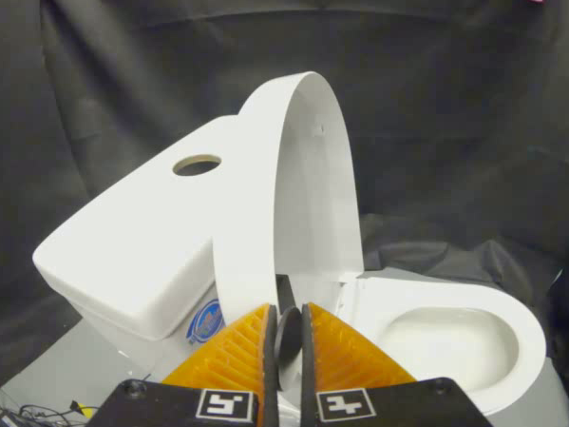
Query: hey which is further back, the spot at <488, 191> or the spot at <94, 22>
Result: The spot at <488, 191>.
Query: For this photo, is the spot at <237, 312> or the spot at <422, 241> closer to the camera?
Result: The spot at <237, 312>.
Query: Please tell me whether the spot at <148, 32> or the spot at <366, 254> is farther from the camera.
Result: The spot at <366, 254>.
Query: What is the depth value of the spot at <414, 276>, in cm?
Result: 118.4cm.
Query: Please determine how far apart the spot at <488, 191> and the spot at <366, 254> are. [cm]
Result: 57.6cm.
